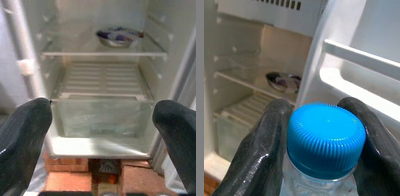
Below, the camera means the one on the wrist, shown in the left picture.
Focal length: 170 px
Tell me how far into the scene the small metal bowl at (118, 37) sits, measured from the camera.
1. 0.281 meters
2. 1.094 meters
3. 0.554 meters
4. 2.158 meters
3
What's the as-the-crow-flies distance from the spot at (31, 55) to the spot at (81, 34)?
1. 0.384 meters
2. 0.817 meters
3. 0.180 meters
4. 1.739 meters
3
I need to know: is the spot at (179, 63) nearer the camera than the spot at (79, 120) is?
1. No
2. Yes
2
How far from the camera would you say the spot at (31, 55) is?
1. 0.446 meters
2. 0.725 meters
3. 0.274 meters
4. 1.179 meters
1
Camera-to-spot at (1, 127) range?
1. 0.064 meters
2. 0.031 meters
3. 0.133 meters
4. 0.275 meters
1
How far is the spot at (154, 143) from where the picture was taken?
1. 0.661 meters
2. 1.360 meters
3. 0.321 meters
1
